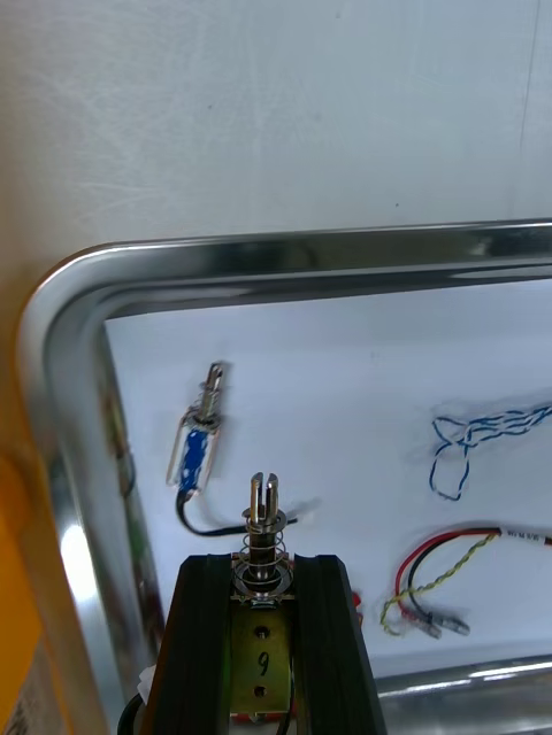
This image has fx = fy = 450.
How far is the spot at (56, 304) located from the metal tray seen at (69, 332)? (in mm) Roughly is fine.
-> 14 mm.
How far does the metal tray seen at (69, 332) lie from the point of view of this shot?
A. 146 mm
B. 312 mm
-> A. 146 mm
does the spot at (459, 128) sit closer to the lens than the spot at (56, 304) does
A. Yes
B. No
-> B. No
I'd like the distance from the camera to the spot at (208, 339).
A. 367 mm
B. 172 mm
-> B. 172 mm
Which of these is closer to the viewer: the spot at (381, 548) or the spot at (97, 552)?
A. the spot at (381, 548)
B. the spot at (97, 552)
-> B. the spot at (97, 552)
